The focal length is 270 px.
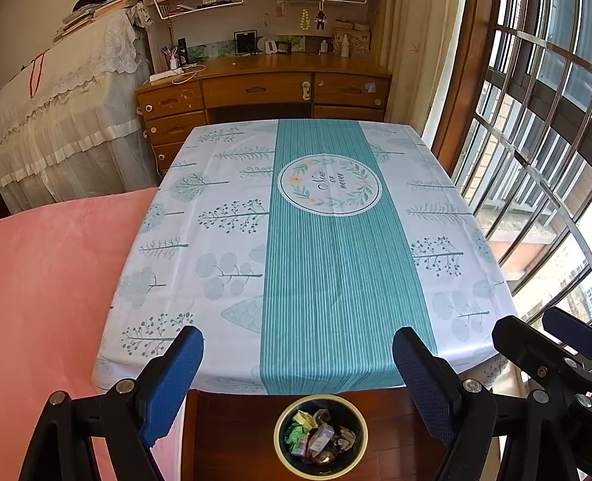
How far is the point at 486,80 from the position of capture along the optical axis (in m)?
0.66

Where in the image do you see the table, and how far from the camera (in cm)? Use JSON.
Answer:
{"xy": [207, 266], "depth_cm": 39.7}

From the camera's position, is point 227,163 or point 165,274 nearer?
point 165,274

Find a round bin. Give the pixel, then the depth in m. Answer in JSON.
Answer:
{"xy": [320, 435], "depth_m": 0.632}

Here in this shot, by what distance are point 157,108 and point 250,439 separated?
1451 millimetres

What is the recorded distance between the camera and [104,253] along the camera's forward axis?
0.58 m

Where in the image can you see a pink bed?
[23,302]

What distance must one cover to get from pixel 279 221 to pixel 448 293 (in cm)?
29.9

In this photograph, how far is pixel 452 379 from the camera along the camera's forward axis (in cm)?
7.1

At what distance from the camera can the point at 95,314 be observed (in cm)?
46.8

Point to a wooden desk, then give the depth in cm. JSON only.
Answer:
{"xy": [260, 87], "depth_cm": 103.8}

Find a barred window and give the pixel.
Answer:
(557, 144)

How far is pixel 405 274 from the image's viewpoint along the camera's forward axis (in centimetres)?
38.4

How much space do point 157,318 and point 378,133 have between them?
68.2cm

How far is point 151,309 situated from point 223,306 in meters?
0.11

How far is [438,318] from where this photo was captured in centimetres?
33.5

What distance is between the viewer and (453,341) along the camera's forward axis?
31.0cm

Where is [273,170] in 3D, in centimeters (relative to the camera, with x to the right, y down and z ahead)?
(-4.7, -14.9, 55.6)

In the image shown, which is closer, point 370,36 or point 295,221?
point 295,221

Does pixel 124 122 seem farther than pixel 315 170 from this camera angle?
Yes

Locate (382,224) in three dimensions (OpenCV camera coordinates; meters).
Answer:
(0.148, -0.028, 0.452)

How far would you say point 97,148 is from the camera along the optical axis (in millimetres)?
1077
